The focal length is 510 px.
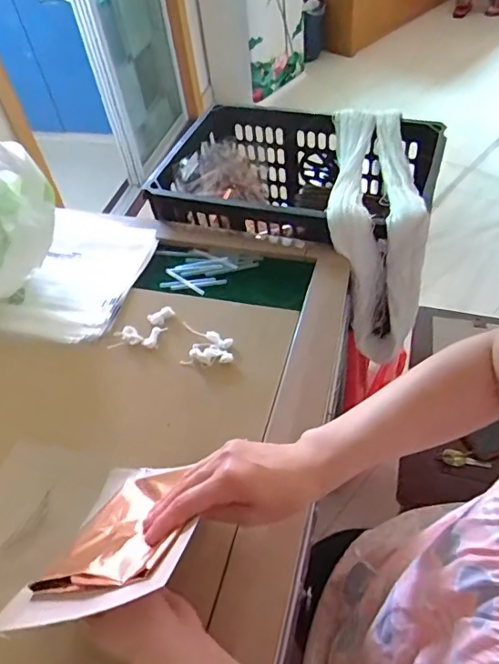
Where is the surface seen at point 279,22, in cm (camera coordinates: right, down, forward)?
(14.8, -154.0, 247.9)

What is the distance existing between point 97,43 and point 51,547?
2045 millimetres

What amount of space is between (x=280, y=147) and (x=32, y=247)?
512mm

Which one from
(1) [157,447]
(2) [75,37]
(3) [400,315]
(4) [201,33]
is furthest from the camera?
(4) [201,33]

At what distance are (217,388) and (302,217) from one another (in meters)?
0.306

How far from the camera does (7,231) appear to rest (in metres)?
0.759

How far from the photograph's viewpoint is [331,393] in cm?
76.1

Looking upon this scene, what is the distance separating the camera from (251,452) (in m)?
0.416

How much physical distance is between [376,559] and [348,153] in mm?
625

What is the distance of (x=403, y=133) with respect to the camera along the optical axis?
88.0 cm

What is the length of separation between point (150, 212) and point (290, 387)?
1.203ft

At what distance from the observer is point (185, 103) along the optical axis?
105.95 inches

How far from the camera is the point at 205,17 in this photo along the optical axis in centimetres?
242.1

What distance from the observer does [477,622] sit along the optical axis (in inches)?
13.51

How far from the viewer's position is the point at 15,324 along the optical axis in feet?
2.277

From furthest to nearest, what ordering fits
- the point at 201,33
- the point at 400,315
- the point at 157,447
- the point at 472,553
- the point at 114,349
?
the point at 201,33, the point at 400,315, the point at 114,349, the point at 157,447, the point at 472,553

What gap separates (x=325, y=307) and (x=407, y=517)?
0.304 meters

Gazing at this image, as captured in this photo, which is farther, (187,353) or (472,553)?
(187,353)

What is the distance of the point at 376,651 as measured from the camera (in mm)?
461

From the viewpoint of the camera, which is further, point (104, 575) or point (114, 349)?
point (114, 349)

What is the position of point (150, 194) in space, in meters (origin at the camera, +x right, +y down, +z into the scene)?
(-0.158, -0.222, 0.821)

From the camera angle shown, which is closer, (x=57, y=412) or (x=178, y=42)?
(x=57, y=412)

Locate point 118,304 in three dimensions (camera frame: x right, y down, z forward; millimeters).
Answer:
(-178, -39, 708)
